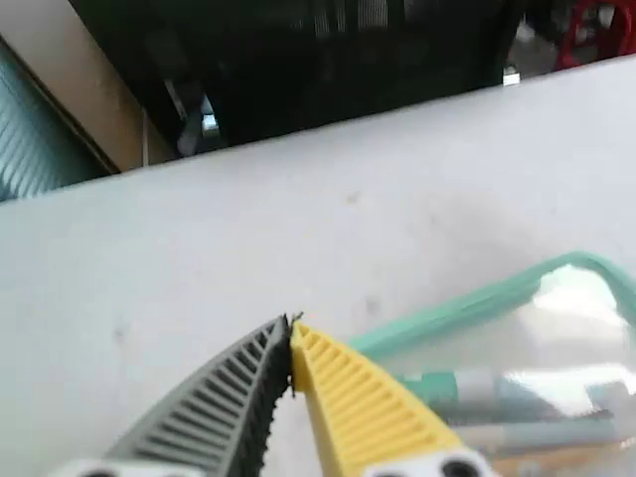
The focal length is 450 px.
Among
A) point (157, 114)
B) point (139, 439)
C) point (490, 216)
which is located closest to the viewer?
point (139, 439)

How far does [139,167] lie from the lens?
117.8 cm

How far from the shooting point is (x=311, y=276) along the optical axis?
35.3cm

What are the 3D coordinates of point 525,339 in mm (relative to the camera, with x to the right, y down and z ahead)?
(136, 65, 296)

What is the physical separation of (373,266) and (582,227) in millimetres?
164

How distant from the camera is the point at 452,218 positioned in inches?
14.68

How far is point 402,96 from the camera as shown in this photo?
0.648 m

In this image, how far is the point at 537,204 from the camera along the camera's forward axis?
370mm

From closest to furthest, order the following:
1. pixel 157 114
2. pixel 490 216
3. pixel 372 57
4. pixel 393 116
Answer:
pixel 490 216, pixel 393 116, pixel 372 57, pixel 157 114

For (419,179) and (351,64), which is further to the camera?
(351,64)

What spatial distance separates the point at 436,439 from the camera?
0.275 feet

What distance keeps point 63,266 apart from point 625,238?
0.459 m

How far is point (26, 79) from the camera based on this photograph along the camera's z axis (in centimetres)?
84.8

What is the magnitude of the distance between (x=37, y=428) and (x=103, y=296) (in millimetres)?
106

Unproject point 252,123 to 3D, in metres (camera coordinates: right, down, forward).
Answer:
(-0.095, -0.172, 0.660)

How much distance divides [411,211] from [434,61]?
1.074ft

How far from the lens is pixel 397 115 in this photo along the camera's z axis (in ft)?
1.569

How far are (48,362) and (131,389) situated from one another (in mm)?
76

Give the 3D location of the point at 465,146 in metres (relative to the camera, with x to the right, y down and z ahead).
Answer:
(0.141, -0.090, 0.430)

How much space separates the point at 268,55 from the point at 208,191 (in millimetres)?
214

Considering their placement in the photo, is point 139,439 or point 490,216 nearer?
point 139,439

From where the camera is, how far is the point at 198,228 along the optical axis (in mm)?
407
